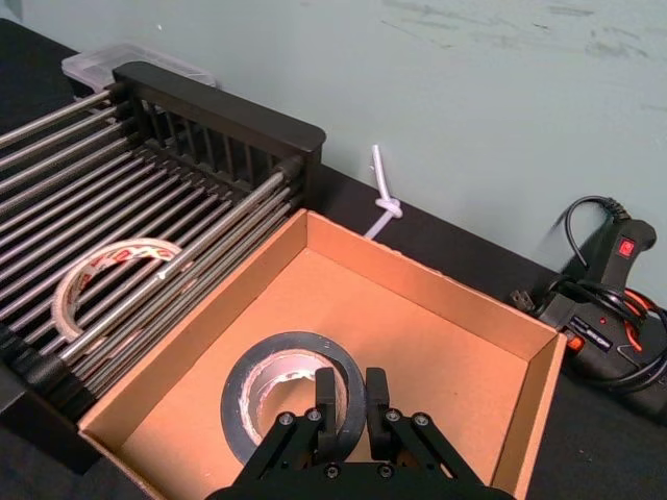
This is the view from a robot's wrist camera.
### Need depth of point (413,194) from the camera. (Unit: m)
0.387 m.

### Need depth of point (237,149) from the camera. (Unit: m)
0.384 m.

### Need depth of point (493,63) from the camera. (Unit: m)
0.277 m.

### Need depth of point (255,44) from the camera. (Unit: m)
0.388 m.

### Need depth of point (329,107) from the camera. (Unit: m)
0.383 m.

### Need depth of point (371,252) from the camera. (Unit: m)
0.300 m.

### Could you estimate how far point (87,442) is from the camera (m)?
0.210 m.

